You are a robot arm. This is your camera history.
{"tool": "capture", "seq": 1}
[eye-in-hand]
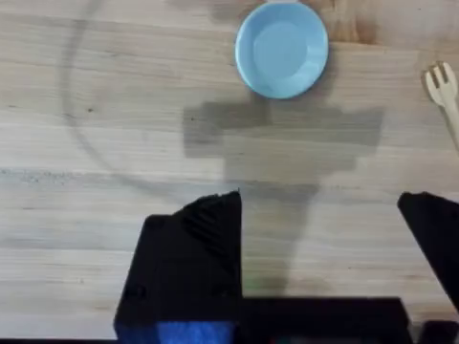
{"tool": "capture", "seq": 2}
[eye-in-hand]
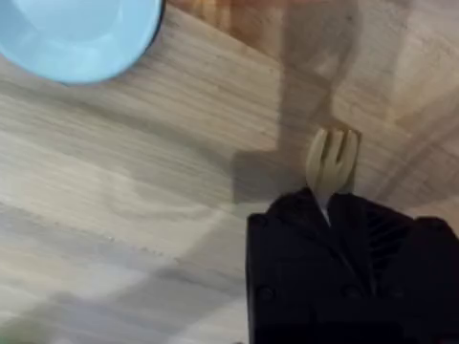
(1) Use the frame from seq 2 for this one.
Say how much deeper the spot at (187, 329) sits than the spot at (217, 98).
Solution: 0.085 meters
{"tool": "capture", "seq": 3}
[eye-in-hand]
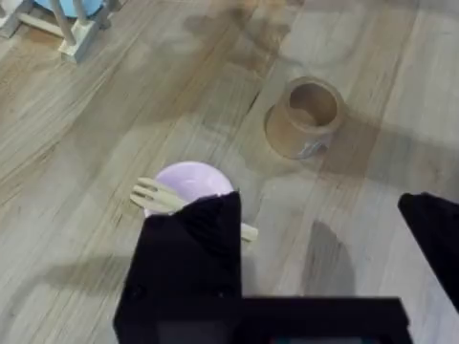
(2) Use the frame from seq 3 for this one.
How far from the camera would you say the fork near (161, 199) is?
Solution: 0.293 meters
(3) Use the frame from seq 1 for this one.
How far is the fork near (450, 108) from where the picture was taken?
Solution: 0.327 meters
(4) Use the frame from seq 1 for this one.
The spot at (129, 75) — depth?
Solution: 0.310 meters
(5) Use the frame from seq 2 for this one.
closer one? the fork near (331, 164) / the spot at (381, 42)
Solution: the spot at (381, 42)
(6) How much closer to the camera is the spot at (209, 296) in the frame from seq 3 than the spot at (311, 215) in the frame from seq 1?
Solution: 0.240 meters
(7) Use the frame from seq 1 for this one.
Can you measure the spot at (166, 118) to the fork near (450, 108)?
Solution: 0.271 meters
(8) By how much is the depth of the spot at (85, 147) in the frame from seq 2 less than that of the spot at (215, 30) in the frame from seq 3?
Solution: 0.200 meters
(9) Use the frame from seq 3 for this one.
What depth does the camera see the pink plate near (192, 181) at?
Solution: 0.317 meters
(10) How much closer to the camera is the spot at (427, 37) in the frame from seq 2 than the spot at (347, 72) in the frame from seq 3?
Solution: 0.228 meters
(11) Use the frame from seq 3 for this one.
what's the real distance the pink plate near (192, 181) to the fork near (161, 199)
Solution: 0.036 meters
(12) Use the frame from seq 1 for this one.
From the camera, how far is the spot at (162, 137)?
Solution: 0.332 meters
